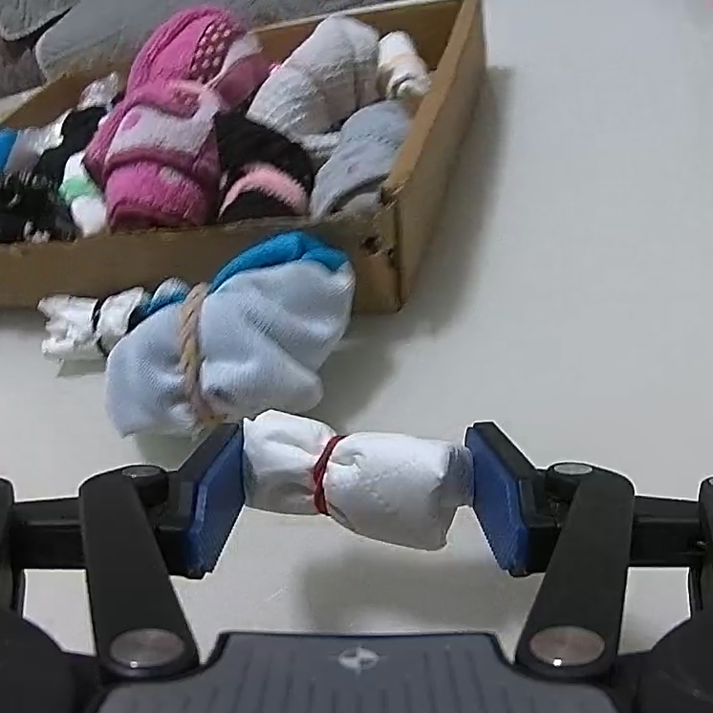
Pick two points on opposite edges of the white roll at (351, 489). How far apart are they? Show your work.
Real span ≈ 1.8 cm
Endpoints: (346, 529), (360, 432)
Span in the image = √((360 - 346)² + (529 - 432)²) = 98 px
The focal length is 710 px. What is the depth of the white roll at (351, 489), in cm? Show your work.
Distance from the camera = focal length × real span / span in the image = 710 × 1.8 / 98 = 13.0 cm
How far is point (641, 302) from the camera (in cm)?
22.0
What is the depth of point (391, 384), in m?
0.224
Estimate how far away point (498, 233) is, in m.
0.272
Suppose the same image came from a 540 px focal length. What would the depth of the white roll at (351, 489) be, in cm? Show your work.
Distance from the camera = focal length × real span / span in the image = 540 × 1.8 / 98 = 9.9 cm
